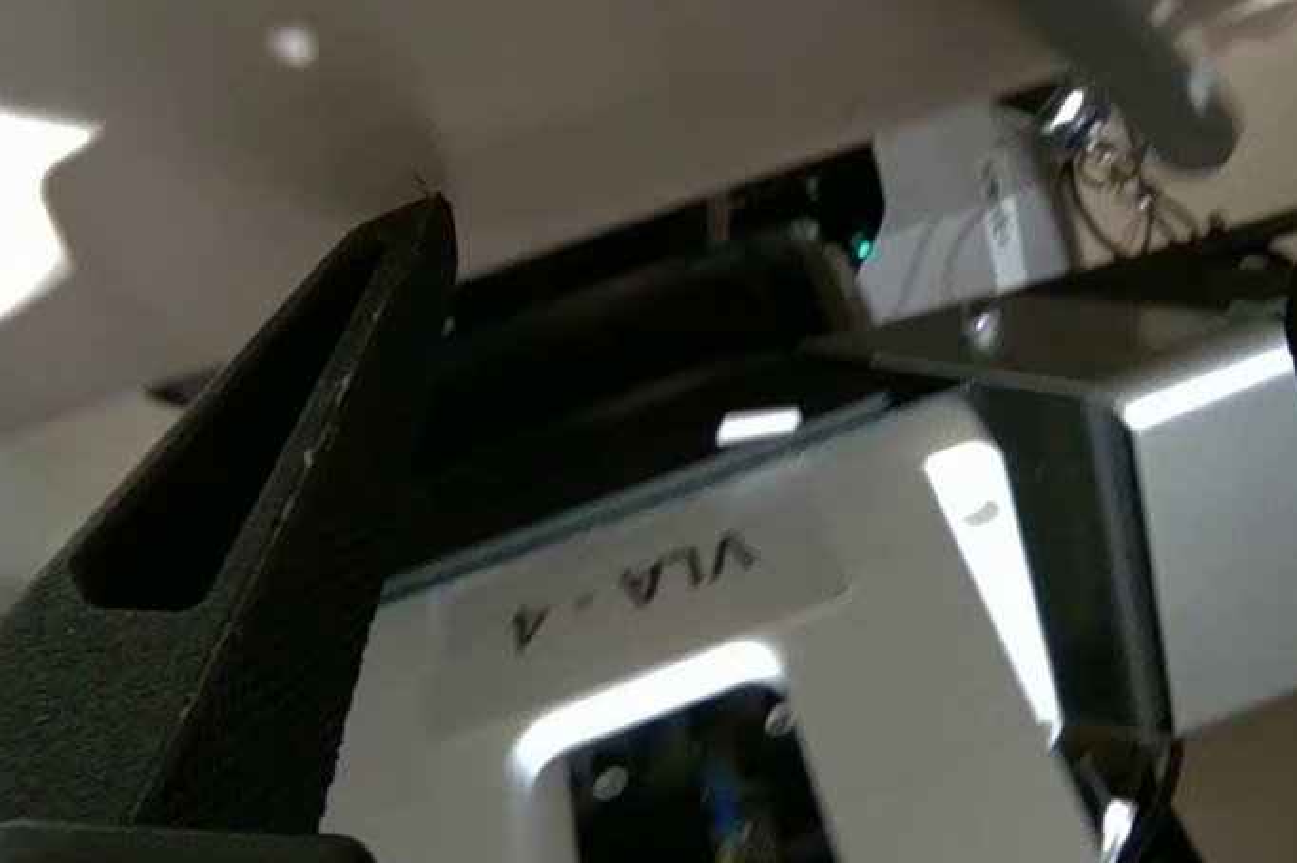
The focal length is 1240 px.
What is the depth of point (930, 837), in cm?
22.8
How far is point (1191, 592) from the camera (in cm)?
35.3
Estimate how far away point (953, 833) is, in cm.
22.7
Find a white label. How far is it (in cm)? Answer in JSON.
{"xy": [628, 595], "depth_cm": 30.0}
